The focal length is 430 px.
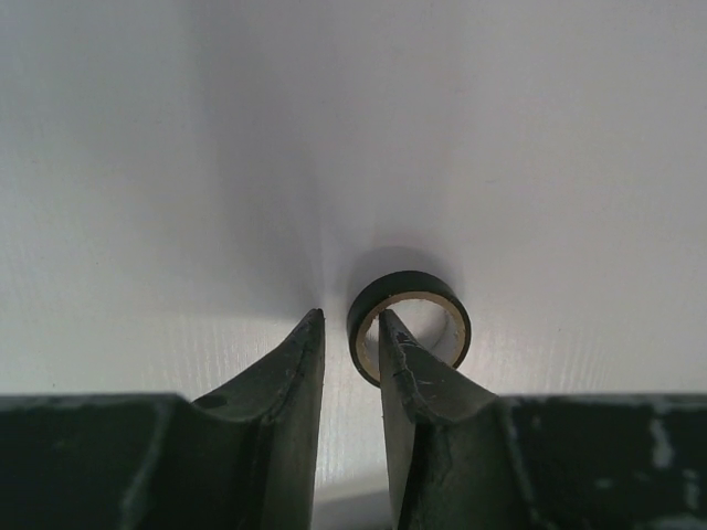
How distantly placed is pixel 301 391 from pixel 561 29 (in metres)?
0.123

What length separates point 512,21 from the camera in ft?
0.398

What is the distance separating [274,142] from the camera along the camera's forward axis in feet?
0.416

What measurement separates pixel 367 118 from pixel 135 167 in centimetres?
7.0

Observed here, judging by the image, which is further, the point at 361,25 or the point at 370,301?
the point at 370,301

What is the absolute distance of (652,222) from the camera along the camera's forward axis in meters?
0.150

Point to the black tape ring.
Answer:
(409, 285)

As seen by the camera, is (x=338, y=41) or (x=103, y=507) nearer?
(x=103, y=507)

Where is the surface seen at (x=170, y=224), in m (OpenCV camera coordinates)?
(-0.058, -0.013, 0.132)

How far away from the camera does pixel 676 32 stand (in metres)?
0.128

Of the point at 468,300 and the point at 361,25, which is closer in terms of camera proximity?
the point at 361,25

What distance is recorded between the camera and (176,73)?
0.384 feet

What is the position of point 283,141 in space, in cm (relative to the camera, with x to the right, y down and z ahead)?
(-2.2, -3.7, 12.7)

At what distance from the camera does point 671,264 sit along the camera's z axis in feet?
0.518

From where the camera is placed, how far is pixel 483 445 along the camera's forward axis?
35 mm

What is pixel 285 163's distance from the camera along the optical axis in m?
0.129

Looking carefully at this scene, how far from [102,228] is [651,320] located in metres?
0.200

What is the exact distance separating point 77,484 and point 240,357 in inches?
4.97
